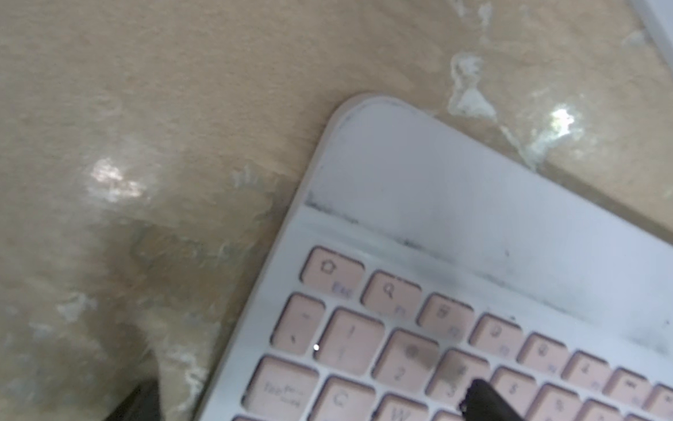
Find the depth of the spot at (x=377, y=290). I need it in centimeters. It's roughly 9.7 cm from the lens.
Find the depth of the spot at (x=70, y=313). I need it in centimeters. It's roughly 8.6 cm from the lens.
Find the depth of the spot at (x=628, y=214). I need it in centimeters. It's roughly 10.4 cm from the lens.
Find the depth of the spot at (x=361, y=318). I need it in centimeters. It's roughly 9.9 cm from the lens.
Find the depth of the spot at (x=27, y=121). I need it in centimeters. It's roughly 7.1 cm from the lens.
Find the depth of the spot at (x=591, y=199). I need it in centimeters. It's roughly 10.0 cm from the lens.
